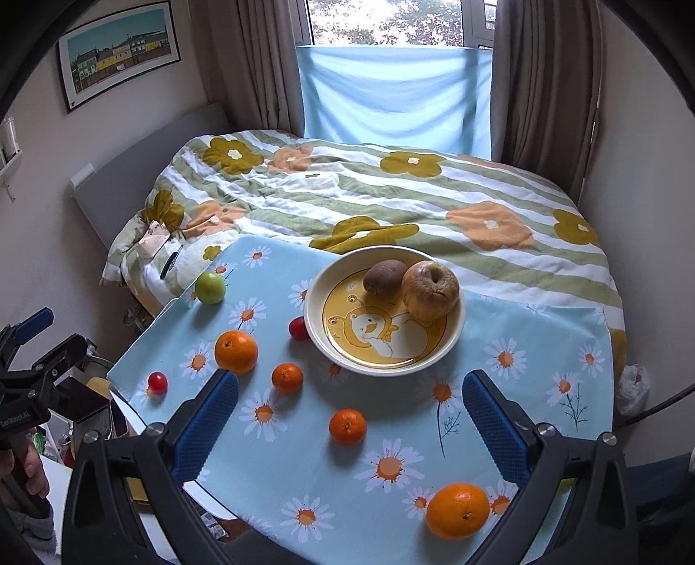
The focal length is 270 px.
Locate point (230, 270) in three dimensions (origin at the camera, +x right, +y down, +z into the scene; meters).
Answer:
(-0.213, -0.046, 0.447)

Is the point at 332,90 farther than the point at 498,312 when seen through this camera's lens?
Yes

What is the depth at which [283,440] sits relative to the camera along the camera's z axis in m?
0.26

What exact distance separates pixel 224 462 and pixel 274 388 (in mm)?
115

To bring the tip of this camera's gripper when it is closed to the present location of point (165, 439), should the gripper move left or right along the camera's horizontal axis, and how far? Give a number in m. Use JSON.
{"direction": "left", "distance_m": 0.058}

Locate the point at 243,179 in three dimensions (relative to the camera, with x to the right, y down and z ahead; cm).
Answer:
(-47.5, -53.1, 106.1)

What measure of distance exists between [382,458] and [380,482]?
0.03m

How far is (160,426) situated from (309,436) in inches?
8.98

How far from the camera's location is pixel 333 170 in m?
1.02

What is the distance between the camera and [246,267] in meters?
0.45

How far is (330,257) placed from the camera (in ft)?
1.44

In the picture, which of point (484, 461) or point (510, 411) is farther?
point (484, 461)

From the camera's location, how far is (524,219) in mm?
734

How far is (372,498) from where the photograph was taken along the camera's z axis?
8.34 inches

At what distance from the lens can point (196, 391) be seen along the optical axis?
0.995ft

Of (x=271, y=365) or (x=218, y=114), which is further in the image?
(x=218, y=114)

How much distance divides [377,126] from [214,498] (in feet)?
5.57

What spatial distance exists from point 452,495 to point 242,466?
0.22 metres

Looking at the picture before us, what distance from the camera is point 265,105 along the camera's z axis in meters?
1.24

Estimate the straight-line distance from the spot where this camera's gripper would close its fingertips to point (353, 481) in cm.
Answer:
18.0

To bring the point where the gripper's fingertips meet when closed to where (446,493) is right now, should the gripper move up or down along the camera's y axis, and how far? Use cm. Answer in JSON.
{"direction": "down", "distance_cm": 14.1}

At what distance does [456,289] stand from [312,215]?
0.66 m

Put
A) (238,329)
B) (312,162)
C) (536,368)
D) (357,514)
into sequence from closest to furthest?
(357,514) → (536,368) → (238,329) → (312,162)

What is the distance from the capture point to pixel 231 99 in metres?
1.21

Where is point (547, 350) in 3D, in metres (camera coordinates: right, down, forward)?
(0.272, 0.074, 0.284)

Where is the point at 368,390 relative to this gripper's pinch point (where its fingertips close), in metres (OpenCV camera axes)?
(0.022, 0.070, 0.162)

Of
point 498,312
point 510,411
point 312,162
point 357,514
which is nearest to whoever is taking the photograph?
point 510,411
